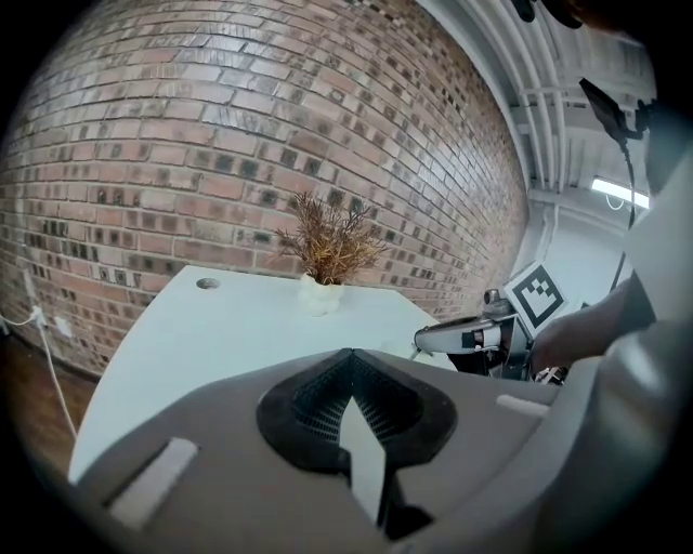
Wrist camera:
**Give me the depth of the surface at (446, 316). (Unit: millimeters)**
about 1220 millimeters

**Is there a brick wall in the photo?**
Yes, a brick wall fills much of the background.

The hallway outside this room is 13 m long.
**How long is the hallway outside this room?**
13 m

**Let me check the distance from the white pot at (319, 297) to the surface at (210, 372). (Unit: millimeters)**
about 240 millimeters

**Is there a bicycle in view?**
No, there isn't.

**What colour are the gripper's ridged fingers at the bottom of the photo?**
Black

